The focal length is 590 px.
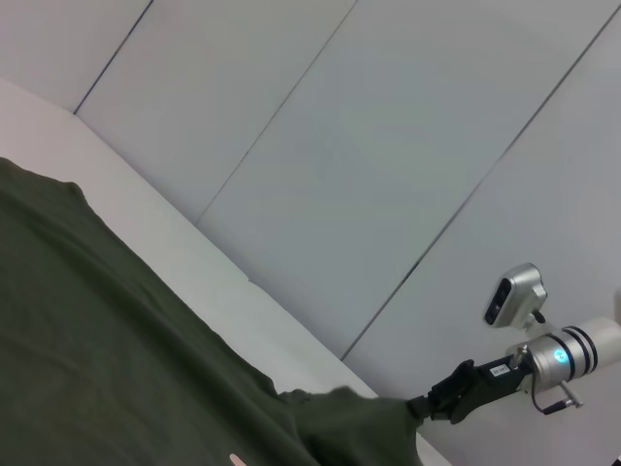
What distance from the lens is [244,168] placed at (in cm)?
107.8

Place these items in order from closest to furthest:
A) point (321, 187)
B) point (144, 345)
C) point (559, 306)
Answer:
point (144, 345) < point (559, 306) < point (321, 187)

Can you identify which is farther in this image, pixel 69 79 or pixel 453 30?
pixel 69 79

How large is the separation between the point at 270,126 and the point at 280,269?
0.260 m

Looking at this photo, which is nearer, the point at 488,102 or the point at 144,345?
the point at 144,345

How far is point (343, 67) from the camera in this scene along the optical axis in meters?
1.027

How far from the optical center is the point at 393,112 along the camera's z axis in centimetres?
98.4

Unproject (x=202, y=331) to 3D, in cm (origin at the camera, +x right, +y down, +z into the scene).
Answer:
(-10.6, 9.9, 61.8)

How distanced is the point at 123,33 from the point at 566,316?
3.156 ft

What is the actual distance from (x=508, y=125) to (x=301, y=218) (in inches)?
14.38

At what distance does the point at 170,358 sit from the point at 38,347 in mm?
133

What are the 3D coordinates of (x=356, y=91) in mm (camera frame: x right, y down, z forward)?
(90, -248, 1013)

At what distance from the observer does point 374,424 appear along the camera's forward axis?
0.575 m

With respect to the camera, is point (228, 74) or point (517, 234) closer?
point (517, 234)

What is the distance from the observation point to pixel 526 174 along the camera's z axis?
35.22 inches

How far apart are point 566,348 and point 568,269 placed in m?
0.227

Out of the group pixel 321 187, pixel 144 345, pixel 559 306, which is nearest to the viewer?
pixel 144 345

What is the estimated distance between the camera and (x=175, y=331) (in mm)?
552

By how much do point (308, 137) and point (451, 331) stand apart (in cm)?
40.8

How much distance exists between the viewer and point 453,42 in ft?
3.146

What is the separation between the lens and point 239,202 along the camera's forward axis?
107.3cm

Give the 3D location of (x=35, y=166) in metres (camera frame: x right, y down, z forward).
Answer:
(-0.341, -0.089, 0.758)

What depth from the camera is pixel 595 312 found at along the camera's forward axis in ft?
2.753
